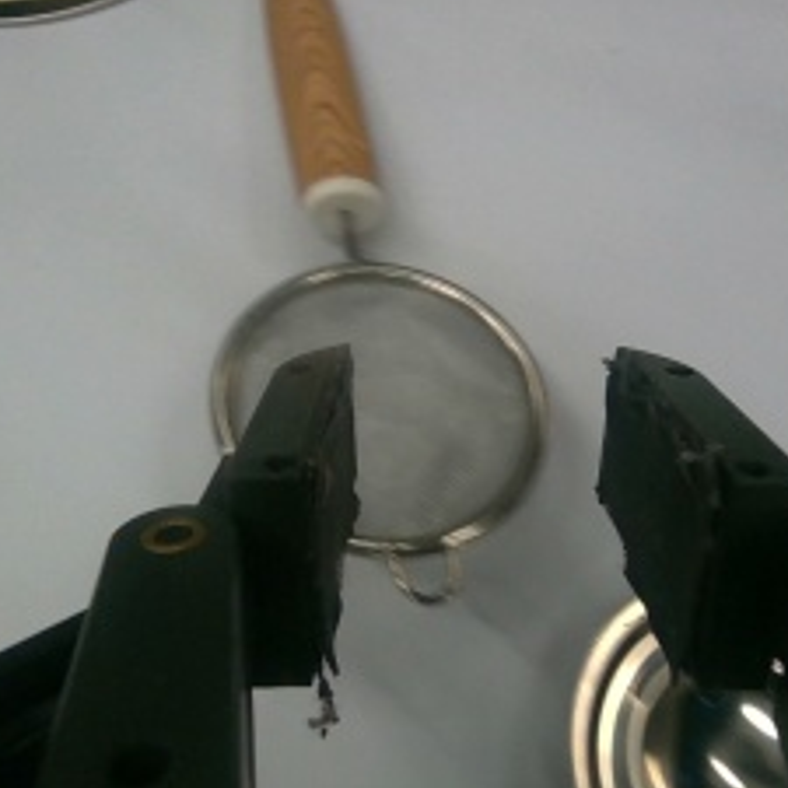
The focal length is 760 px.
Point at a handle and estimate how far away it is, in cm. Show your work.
Pixel: (341, 194)
Opposite edges: (281, 105), (353, 87)
Apparent size = sqrt((353 - 281)^2 + (105 - 87)^2) = 74 px
Real size ≈ 1.9 cm
Distance from the camera = focal length * real size / apparent size = 760 * 1.9 / 74 = 19.5 cm
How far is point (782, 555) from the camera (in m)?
0.073
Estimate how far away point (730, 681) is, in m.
0.078
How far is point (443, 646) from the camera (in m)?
0.164
